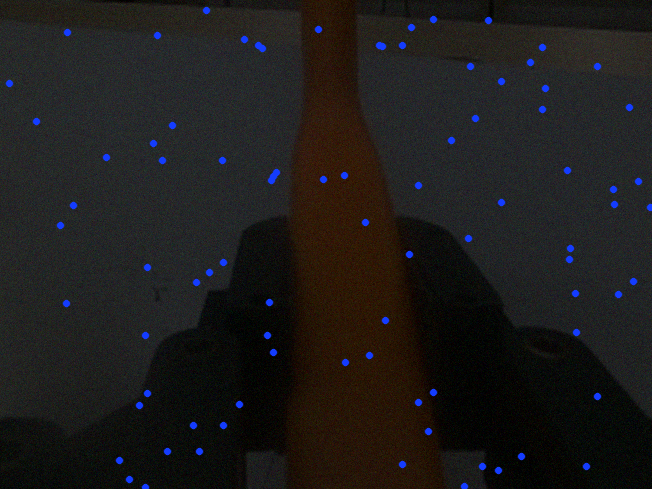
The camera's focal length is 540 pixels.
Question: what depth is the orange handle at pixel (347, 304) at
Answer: 89mm

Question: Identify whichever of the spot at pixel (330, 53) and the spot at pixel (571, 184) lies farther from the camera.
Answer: the spot at pixel (571, 184)

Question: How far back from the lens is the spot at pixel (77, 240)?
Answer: 252mm

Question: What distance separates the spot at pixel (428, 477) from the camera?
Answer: 72mm

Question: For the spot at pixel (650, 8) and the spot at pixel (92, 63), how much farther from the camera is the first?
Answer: 850mm

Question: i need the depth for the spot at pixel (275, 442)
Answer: 81mm

